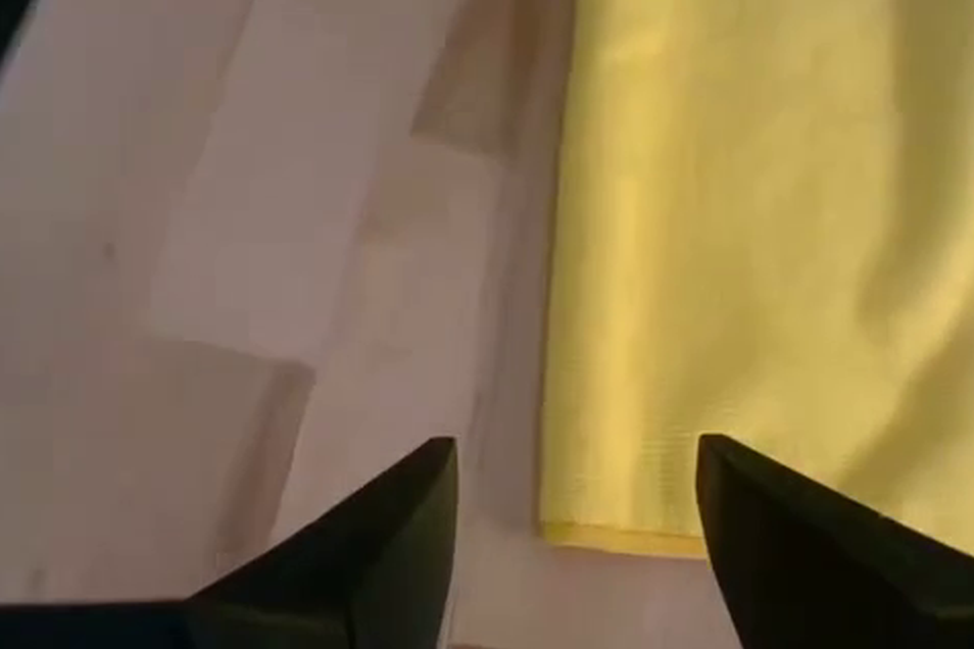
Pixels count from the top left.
sideways move needed to align with the yellow towel at <852, 258>, in inches? Use a full sentence.
The left-right offset of the yellow towel at <852, 258> with respect to the end effector is 3.5 inches right.

To aim straight at the yellow towel at <852, 258>, how far up or down in the gripper's own frame should the gripper travel, in inches? Use a full sentence.
In gripper coordinates, the vertical delta from the gripper's pointing axis to the yellow towel at <852, 258> is 0.5 inches up.

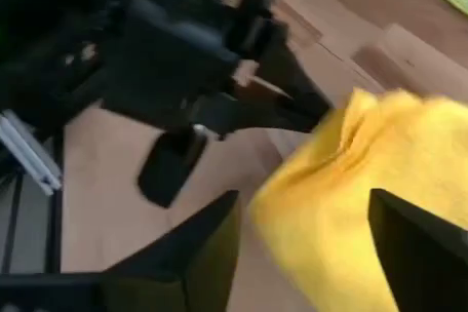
sideways move needed to align with the yellow towel at <427, 149>, in inches? Use a full sentence.
The left-right offset of the yellow towel at <427, 149> with respect to the end effector is 3.0 inches right.

